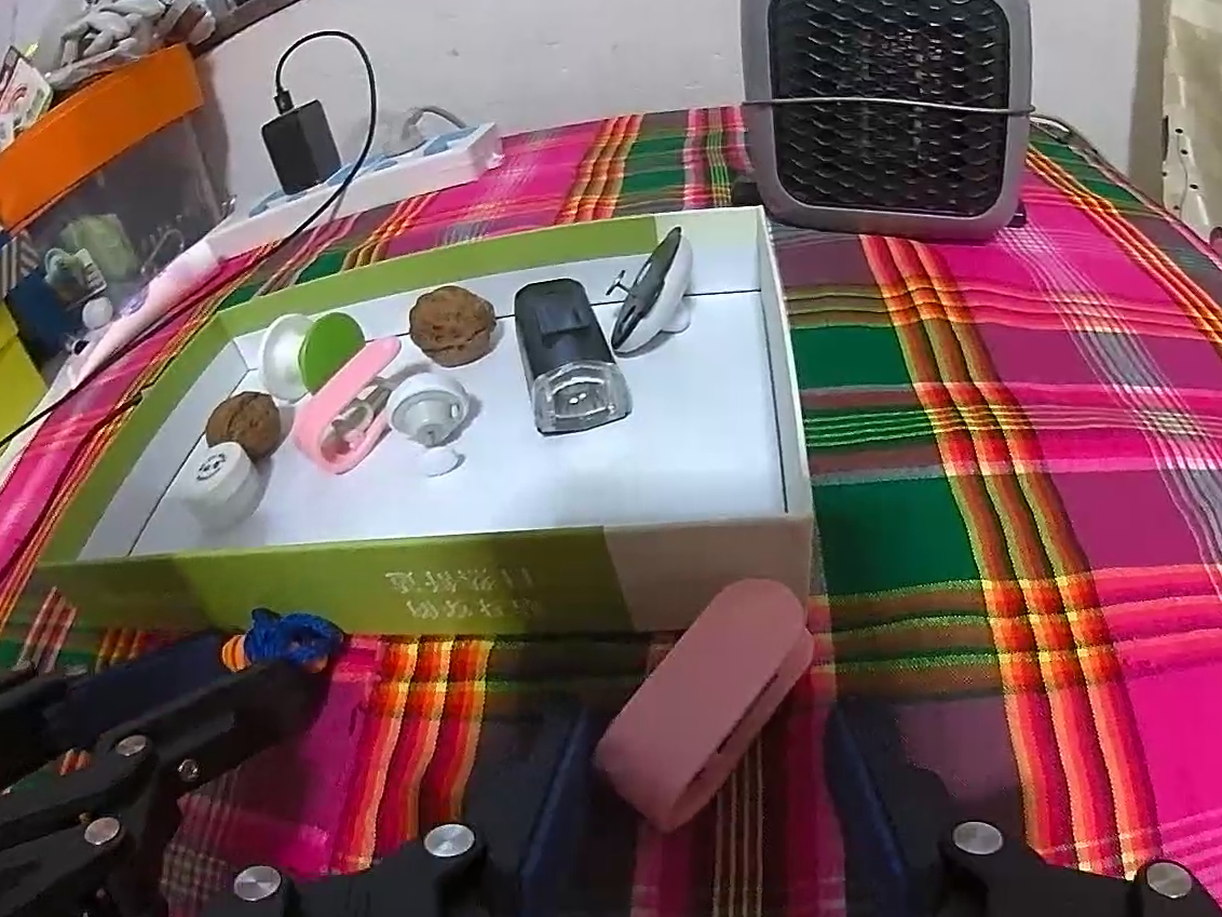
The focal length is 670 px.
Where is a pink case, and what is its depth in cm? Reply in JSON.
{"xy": [705, 702], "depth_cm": 10.7}
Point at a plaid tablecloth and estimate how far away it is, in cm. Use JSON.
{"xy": [1196, 491], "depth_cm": 15.5}
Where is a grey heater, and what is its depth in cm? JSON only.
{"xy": [888, 103], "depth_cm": 20.5}
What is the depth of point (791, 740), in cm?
12.6
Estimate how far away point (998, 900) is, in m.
0.064
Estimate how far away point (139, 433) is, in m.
0.182
